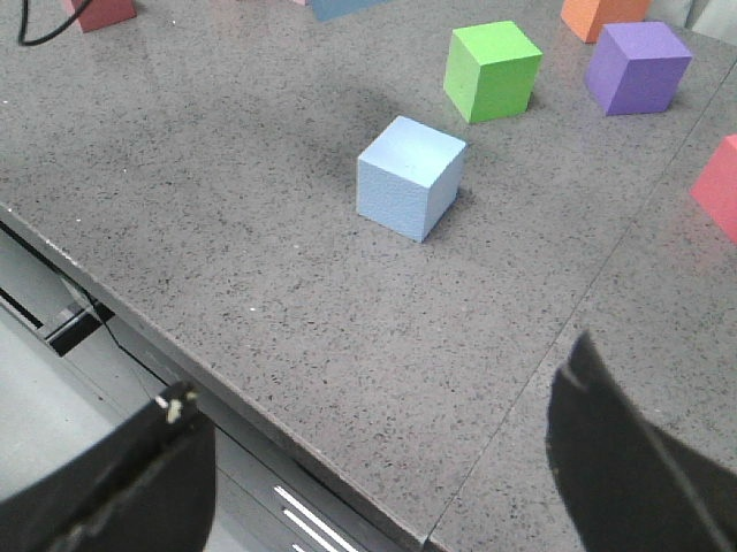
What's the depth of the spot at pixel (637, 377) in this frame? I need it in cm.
37.1 centimetres
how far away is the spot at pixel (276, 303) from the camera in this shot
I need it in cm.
39.9 centimetres
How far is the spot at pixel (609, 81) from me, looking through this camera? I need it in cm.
53.0 centimetres
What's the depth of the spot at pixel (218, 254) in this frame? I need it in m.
0.424 metres
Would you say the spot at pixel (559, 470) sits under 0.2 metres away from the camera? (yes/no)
Yes
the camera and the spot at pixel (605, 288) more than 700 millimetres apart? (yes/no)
No
